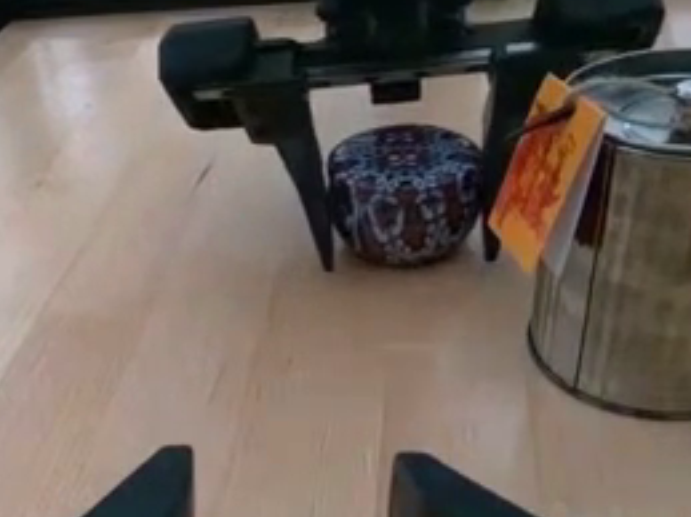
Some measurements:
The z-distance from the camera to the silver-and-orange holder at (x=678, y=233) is 10 inches.
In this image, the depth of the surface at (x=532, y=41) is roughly 14 inches.
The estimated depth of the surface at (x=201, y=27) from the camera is 14 inches.
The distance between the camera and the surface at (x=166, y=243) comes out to 15 inches.
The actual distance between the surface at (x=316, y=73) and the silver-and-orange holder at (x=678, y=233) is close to 6 inches.
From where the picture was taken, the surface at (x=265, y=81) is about 13 inches away.
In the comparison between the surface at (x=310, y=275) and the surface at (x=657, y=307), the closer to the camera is the surface at (x=657, y=307).
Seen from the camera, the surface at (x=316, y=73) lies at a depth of 14 inches.
